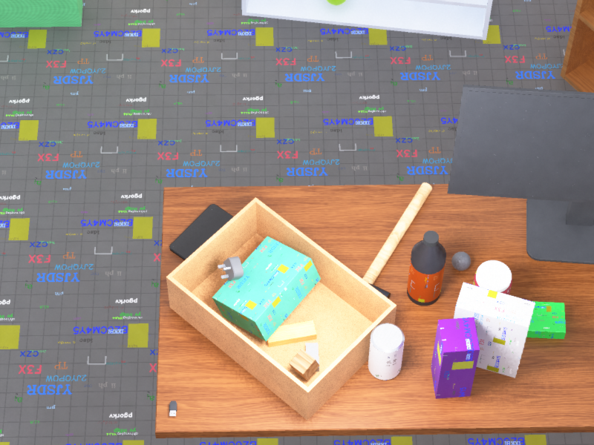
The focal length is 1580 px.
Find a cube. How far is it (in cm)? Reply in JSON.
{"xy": [304, 364], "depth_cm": 310.6}
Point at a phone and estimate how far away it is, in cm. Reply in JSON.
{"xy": [200, 231], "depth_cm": 333.2}
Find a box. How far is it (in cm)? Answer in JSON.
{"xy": [547, 320], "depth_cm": 319.3}
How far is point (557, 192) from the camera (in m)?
3.230
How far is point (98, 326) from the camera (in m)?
4.159
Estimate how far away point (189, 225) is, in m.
3.339
